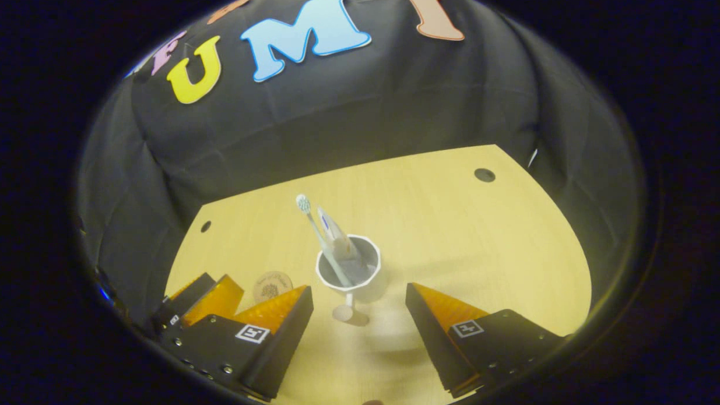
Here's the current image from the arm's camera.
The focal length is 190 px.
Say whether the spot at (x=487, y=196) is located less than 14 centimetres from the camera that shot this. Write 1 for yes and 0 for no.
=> 0
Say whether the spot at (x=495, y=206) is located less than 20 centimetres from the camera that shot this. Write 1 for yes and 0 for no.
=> 0
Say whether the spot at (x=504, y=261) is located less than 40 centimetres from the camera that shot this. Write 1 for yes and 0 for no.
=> 1
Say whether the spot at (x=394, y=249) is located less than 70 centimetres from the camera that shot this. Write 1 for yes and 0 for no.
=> 1
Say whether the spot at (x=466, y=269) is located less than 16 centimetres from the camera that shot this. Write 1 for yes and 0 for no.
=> 0
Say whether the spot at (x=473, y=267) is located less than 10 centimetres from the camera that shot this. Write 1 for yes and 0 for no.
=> 0
